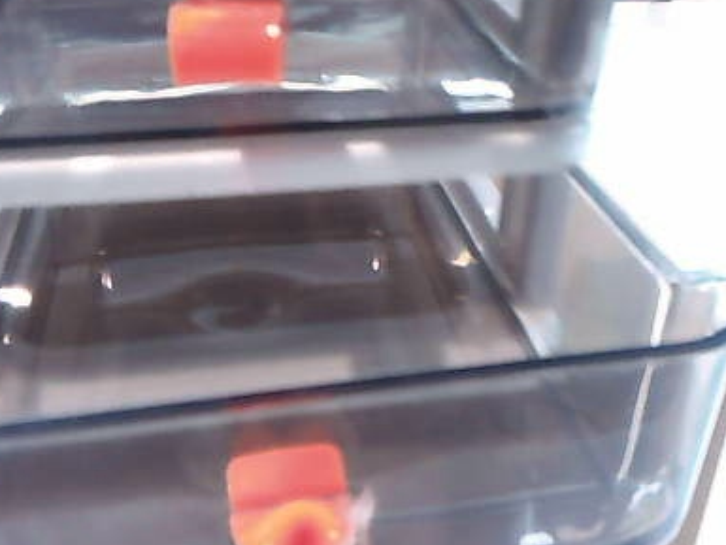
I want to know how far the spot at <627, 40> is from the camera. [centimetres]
That's 70.8 centimetres.
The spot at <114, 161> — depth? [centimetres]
Somewhere near 13.8 centimetres.
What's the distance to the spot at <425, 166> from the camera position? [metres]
Around 0.147 metres.
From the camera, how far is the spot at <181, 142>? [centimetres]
Roughly 14.0 centimetres from the viewpoint.
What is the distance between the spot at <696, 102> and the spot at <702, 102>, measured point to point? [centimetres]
Around 0.4 centimetres, point to point.
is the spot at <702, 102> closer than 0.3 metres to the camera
No.
